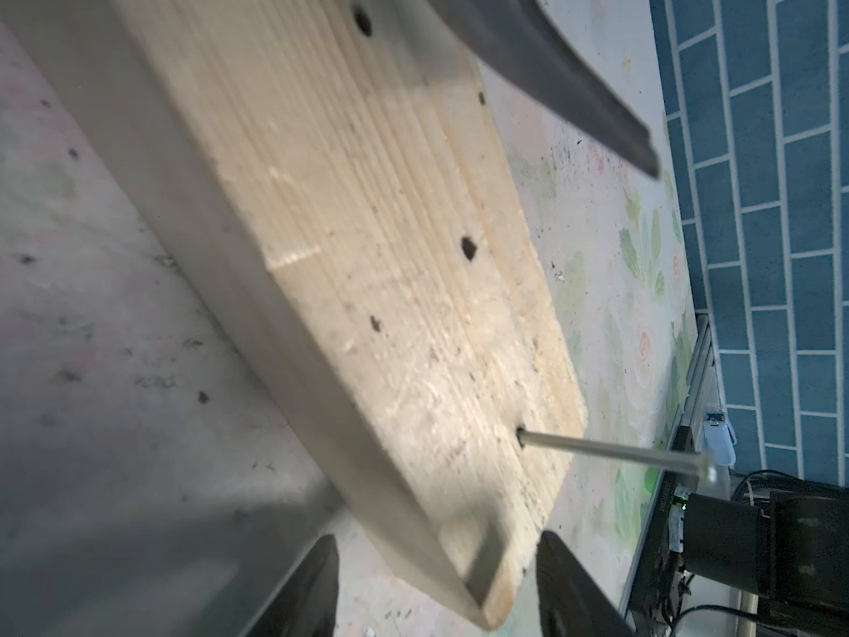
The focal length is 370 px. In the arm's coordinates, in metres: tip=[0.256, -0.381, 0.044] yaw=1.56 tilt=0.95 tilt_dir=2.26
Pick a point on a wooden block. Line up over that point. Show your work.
Wooden block: at (273, 99)
Where the gripper would land: (437, 539)
Gap right in the image ≈ -0.047 m
Gap up in the image ≈ 0.083 m
Image right, in the arm's axes = (cos(yaw), sin(yaw)) = (cos(1.56), sin(1.56)) = (0.011, 1.000)
Image up, in the arm's axes = (-sin(yaw), cos(yaw)) = (-1.000, 0.011)
Move = gap right × image right + gap up × image up = -0.047 × (0.011, 1.000) + 0.083 × (-1.000, 0.011) = (-0.084, -0.046) m
Target = tip + move = (0.256, -0.381) + (-0.084, -0.046) = (0.172, -0.427) m
Distance to move = √((-0.084)² + (-0.046)²) = 0.096 m
Lined up to begin with (within 0.02 m)? 0.096 ≥ 0.02, so no
